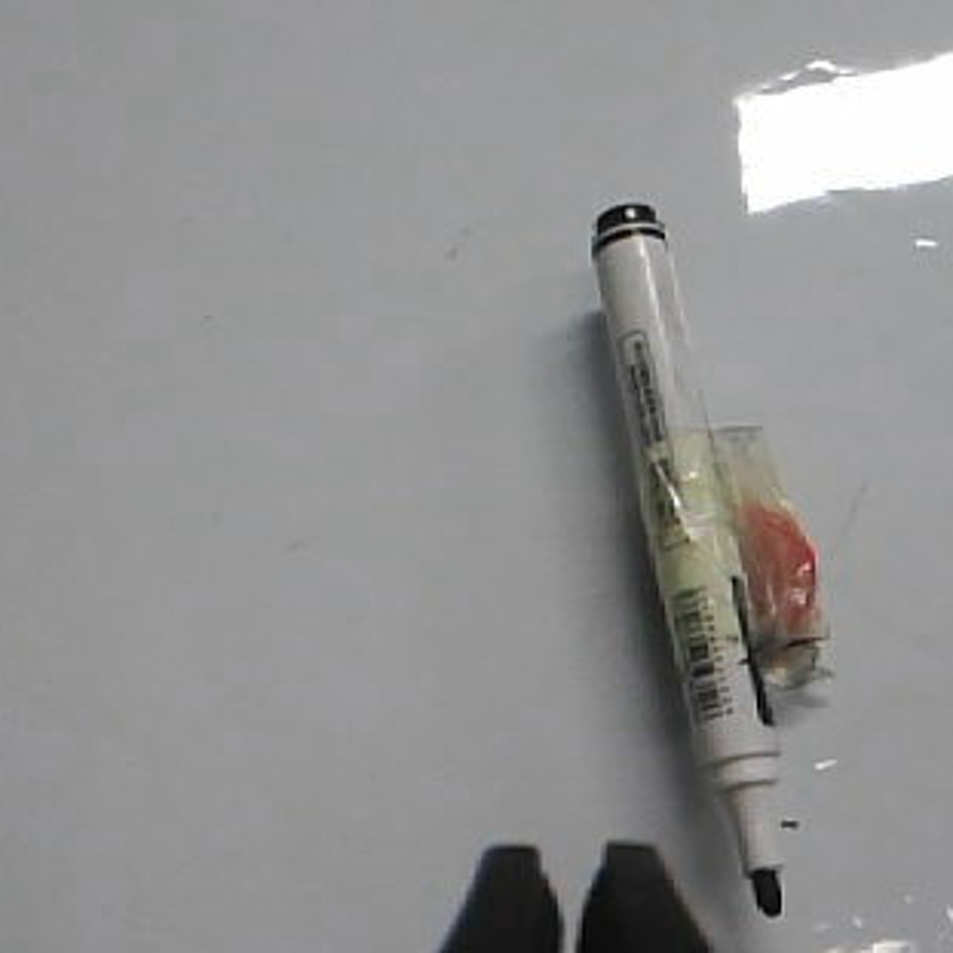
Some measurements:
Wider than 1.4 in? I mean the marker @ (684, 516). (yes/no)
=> no
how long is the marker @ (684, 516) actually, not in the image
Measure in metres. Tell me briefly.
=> End to end, the marker @ (684, 516) spans about 0.134 m.
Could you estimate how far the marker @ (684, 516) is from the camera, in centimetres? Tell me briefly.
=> The z-distance from the camera to the marker @ (684, 516) is 27.3 cm.
